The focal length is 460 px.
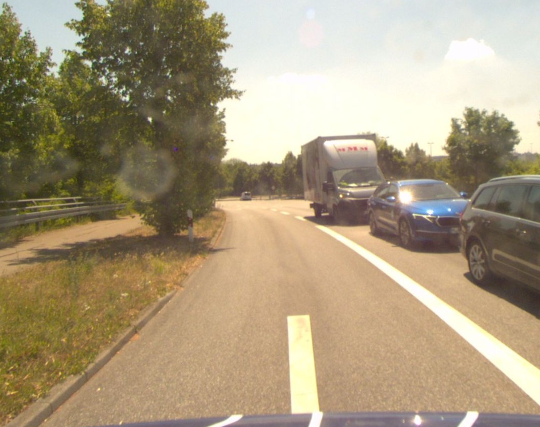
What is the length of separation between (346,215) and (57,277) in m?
9.82

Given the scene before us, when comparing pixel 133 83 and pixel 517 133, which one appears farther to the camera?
pixel 517 133

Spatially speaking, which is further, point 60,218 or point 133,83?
point 60,218

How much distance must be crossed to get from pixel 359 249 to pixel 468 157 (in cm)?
3876

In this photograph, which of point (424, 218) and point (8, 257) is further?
point (8, 257)

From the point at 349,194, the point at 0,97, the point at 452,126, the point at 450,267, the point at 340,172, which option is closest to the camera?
the point at 450,267

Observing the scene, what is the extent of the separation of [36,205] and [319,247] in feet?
40.1

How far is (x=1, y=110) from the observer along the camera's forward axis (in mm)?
13394

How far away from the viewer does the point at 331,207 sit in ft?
54.6

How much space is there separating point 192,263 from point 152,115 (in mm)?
4472

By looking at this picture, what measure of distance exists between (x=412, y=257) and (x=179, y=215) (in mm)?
6836

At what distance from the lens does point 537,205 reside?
16.4ft

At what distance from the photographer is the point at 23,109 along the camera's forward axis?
46.6 feet

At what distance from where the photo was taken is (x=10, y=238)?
1423 centimetres

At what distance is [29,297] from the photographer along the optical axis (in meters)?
7.28

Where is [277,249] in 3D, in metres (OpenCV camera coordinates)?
(0.28, 0.89, 11.70)

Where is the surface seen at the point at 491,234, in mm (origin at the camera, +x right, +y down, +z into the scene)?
(2793, 262, 5457)

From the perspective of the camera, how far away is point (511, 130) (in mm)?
39630

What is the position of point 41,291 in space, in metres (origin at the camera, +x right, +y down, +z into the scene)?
(-3.28, 1.12, 7.24)

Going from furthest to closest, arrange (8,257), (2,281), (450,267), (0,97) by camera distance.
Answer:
1. (0,97)
2. (8,257)
3. (2,281)
4. (450,267)

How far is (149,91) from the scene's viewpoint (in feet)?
41.4

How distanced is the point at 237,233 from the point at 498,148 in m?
32.2

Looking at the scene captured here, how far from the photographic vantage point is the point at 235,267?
9.47 m
